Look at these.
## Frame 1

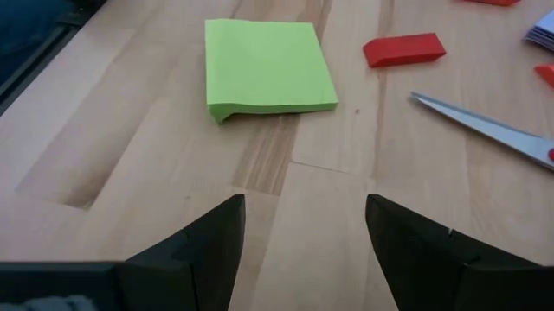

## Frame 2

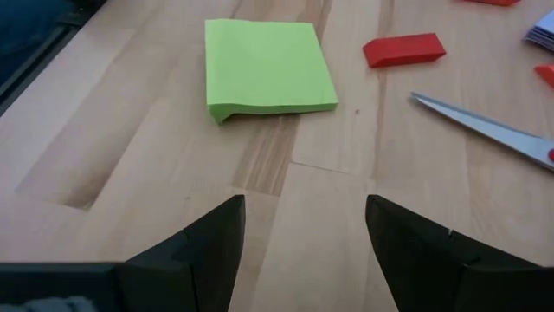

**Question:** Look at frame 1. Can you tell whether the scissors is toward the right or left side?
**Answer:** Right

